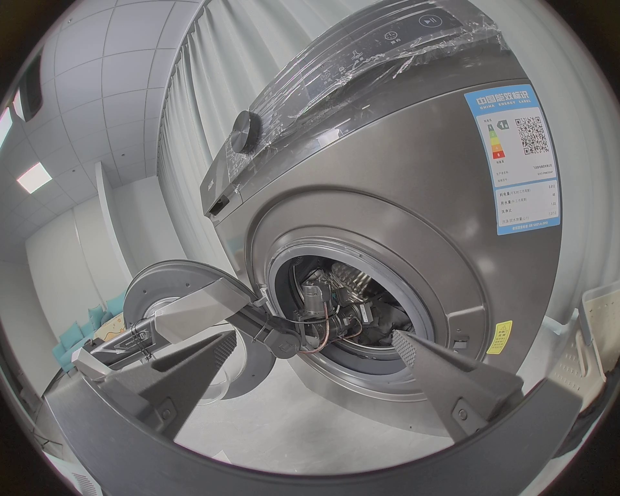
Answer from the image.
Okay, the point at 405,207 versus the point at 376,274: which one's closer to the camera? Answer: The point at 405,207, by the look of it.
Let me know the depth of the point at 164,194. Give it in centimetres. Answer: I'd say 281.8 centimeters.
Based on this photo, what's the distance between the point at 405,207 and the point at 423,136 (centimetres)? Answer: Estimated: 6.0 centimeters.
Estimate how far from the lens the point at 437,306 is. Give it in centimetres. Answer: 15.4 centimeters.
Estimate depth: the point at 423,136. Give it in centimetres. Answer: 9.8 centimeters from the camera.
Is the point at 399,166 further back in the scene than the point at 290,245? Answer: No.
